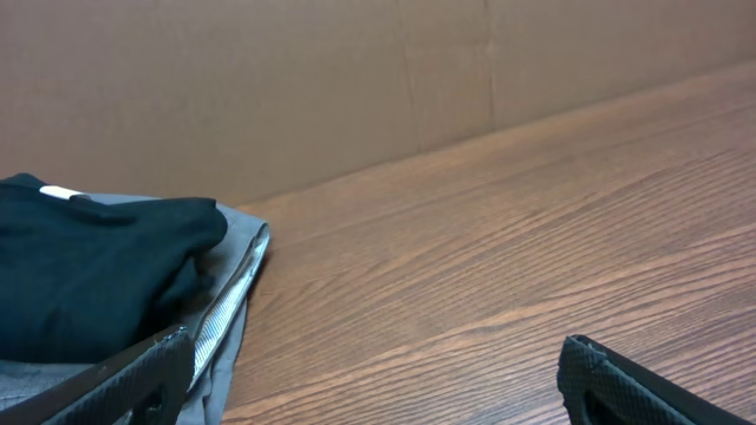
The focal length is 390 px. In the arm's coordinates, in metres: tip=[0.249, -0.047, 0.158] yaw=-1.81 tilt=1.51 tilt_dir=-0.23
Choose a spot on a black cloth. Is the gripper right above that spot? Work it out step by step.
Black cloth: pixel (100, 278)
Where the gripper would land: below the picture
Offset right in the picture ≈ -0.207 m
Offset up in the picture ≈ 0.143 m
Picture right, in the arm's axes = (cos(yaw), sin(yaw)) = (cos(-1.81), sin(-1.81)) = (-0.237, -0.972)
Picture up, in the arm's axes = (-sin(yaw), cos(yaw)) = (0.972, -0.237)
Move = offset right × picture right + offset up × picture up = -0.207 × (-0.237, -0.972) + 0.143 × (0.972, -0.237) = (0.188, 0.167) m
New position = tip + move = (0.249, -0.047) + (0.188, 0.167) = (0.437, 0.120) m
Distance to move = √(0.188² + 0.167²) = 0.251 m
Lined up (within 0.02 m)? 0.251 ≥ 0.02, so no
